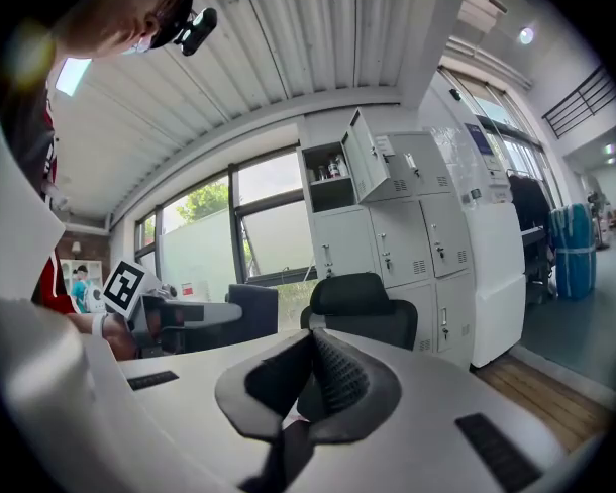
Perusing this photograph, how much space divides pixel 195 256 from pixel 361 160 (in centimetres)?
218.9

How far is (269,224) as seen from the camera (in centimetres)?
172.6

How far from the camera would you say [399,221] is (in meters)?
0.733

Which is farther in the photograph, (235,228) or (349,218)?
(235,228)

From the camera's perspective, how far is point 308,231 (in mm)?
1647

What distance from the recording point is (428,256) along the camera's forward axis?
2.256ft

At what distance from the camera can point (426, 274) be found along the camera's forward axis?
680mm

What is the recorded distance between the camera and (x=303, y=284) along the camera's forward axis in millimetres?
1554

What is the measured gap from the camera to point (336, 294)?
25.84 inches

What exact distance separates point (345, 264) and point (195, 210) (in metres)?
2.227

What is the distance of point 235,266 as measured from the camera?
1.606 metres

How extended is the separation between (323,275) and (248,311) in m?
0.602

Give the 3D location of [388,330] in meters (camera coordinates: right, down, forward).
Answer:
(0.325, 0.340, 0.525)

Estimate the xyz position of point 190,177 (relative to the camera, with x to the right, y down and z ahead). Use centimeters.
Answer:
(-166.7, -99.8, 177.9)

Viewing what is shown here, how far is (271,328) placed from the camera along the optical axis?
7.97 inches

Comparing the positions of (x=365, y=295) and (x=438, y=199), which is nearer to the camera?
(x=365, y=295)

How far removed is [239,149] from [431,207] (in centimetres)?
199.7

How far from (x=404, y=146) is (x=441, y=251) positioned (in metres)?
0.662

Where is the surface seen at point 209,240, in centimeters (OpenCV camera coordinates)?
(-127.1, -8.1, 178.9)

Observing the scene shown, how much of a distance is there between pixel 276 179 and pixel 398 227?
1.510 m

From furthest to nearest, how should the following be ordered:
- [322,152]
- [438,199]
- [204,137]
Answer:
[204,137] → [322,152] → [438,199]

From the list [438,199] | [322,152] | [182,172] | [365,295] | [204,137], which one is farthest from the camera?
[182,172]

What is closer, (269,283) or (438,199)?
(438,199)
